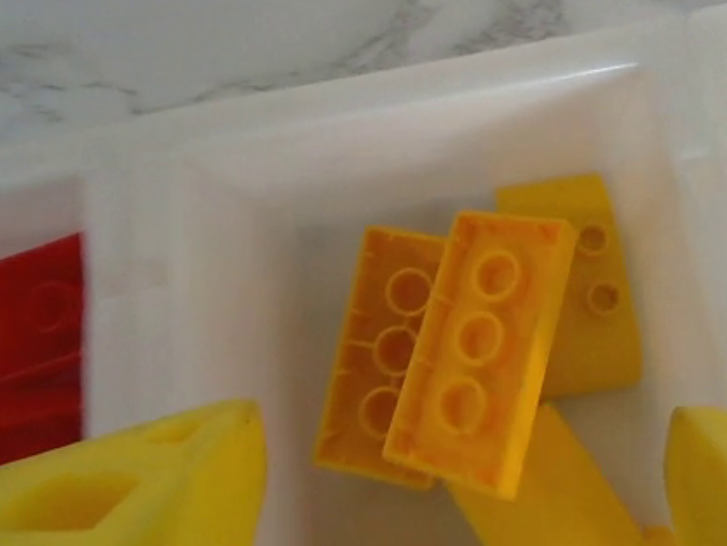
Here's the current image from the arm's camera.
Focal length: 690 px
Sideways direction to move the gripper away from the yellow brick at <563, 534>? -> Left.
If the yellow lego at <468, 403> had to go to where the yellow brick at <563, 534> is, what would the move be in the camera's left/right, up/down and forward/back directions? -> Right: 2.2 centimetres, down: 2.9 centimetres, back: 0.4 centimetres.
